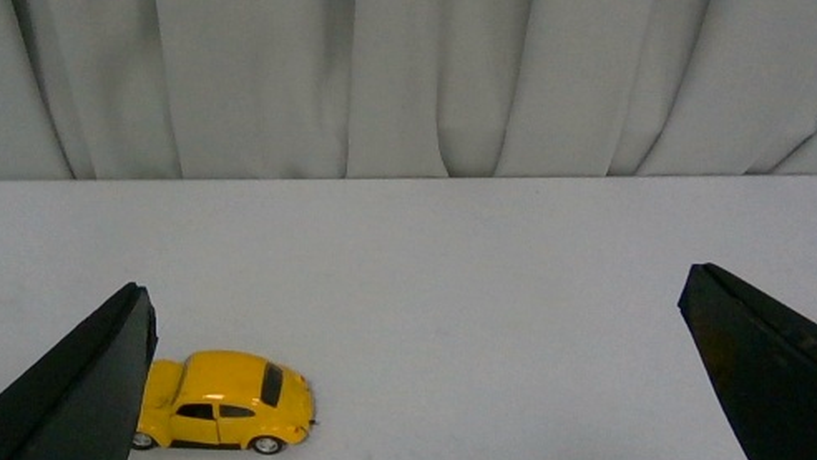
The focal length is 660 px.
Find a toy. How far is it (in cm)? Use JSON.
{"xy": [223, 401], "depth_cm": 34.8}
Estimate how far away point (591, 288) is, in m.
0.48
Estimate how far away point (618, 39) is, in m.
0.49
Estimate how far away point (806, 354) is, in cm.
7.4
